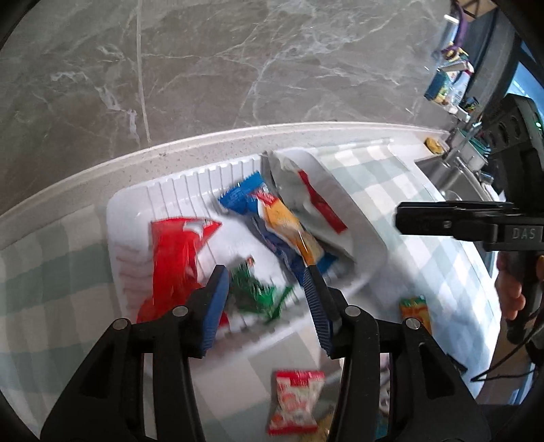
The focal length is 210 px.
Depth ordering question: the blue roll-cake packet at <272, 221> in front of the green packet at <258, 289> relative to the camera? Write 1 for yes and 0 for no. 0
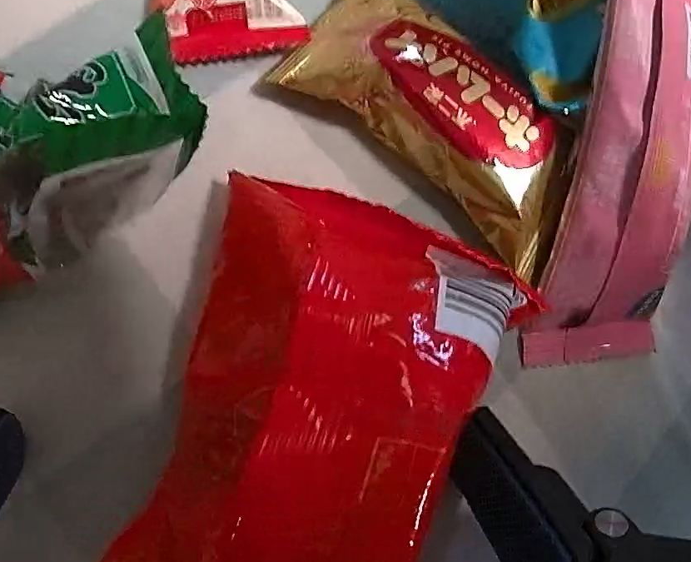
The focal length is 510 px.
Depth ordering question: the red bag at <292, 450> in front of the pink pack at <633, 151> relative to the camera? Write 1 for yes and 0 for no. 1
